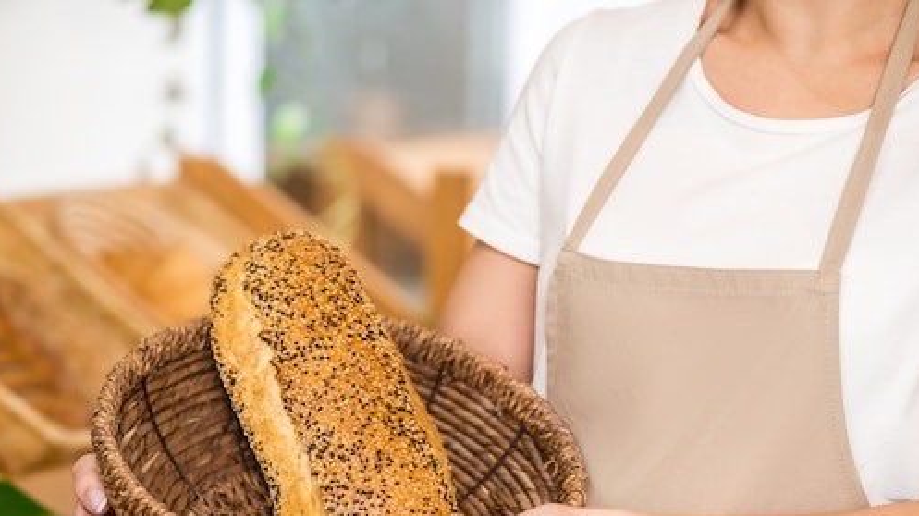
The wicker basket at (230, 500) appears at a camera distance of one hundred sixty-six centimetres.
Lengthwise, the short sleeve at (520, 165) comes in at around seventeen centimetres.
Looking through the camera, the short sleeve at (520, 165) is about one hundred sixty-nine centimetres away.
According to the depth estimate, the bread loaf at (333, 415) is one hundred fifty-six centimetres from the camera.
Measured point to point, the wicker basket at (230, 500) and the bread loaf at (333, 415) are fifteen centimetres apart.
